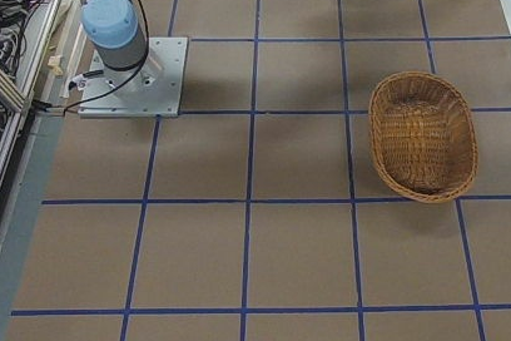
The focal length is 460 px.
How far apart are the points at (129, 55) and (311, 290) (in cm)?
67.5
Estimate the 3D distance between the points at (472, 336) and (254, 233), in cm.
49.0
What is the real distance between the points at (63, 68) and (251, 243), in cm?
170.9
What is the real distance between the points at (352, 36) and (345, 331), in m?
0.772
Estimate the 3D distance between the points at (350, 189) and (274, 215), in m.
0.183
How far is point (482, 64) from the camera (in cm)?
125.4
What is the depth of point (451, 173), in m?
1.072
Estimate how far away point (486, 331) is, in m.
0.923
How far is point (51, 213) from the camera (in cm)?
105.3
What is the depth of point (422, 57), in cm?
126.4
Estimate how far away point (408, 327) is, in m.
0.929
